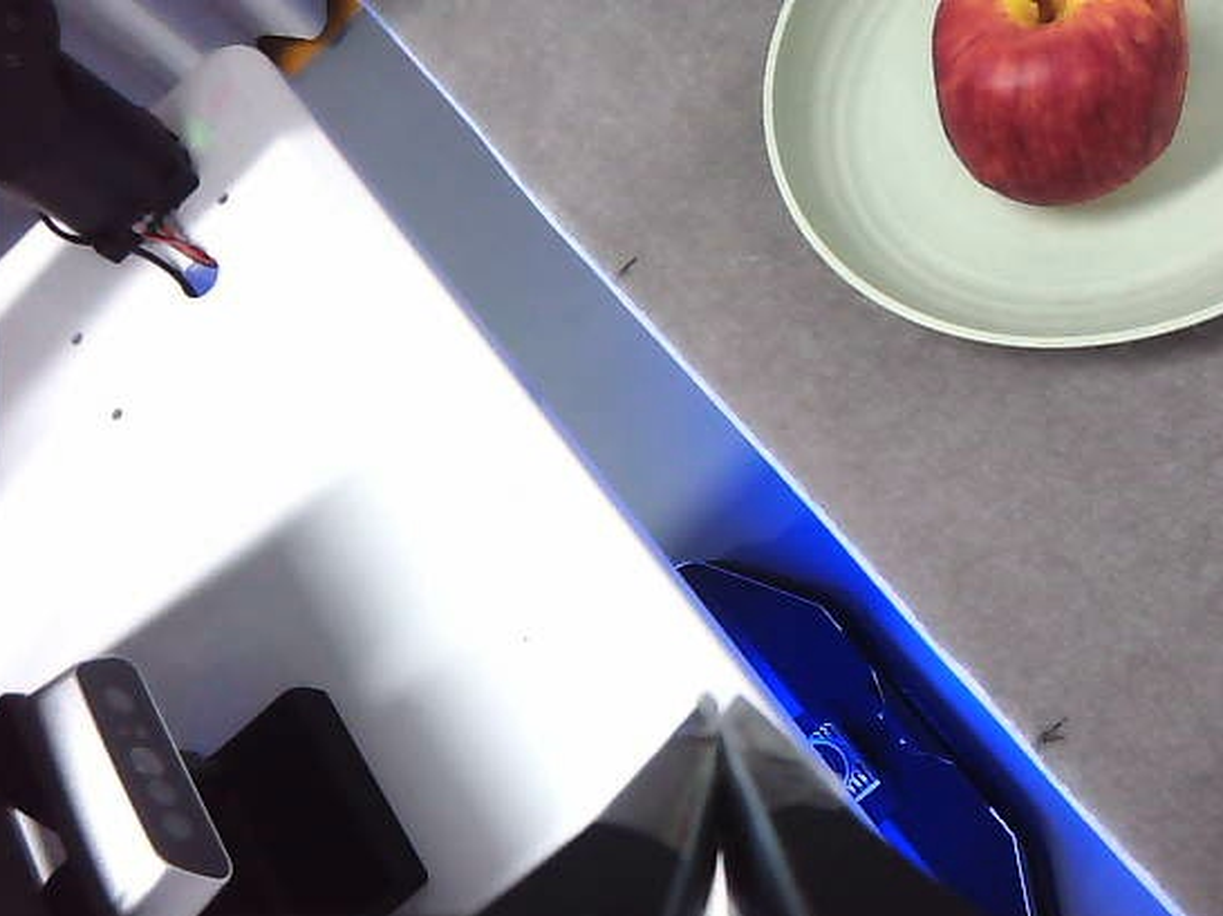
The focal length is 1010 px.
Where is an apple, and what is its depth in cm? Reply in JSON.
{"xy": [1060, 90], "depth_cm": 26.8}
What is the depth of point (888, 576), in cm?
31.5
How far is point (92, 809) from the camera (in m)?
0.271
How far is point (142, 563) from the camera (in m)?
0.414
